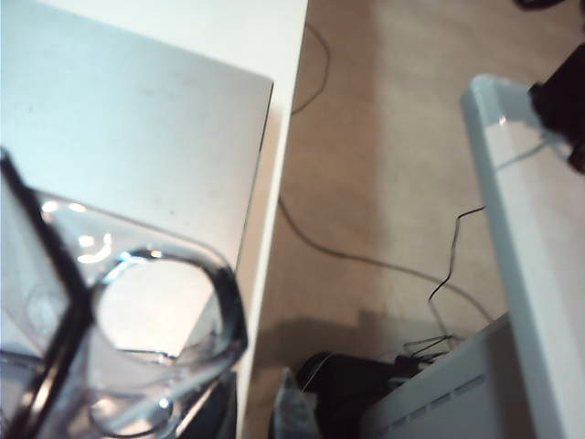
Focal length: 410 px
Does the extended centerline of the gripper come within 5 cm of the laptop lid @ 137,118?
no

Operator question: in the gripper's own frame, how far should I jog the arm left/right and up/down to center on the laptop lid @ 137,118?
left 7.7 cm, then up 2.1 cm

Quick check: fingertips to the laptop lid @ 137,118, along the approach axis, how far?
about 15.0 cm

